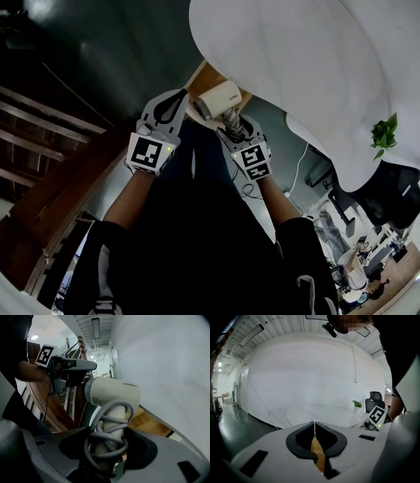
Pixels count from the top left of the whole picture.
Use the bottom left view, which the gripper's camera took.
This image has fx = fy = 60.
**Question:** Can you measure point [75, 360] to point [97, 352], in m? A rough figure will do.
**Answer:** Straight-line distance, point [75, 360] to point [97, 352]: 4.66 m.

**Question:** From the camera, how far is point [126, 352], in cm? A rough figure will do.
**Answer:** The estimated depth of point [126, 352] from the camera is 116 cm.

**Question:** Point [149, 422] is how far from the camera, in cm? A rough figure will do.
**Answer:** From where the picture was taken, point [149, 422] is about 28 cm away.

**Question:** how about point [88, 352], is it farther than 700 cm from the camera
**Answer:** No.

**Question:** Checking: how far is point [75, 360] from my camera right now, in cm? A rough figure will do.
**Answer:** Point [75, 360] is at a depth of 13 cm.

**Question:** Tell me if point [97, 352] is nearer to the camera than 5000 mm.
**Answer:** Yes.

